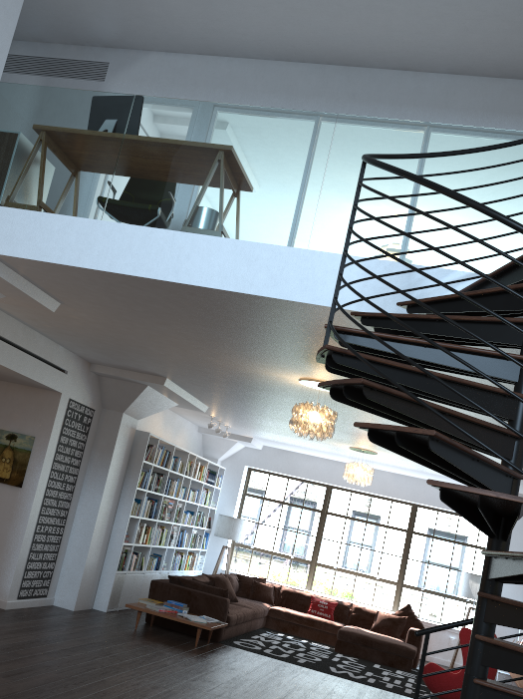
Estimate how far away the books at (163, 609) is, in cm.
1085.2
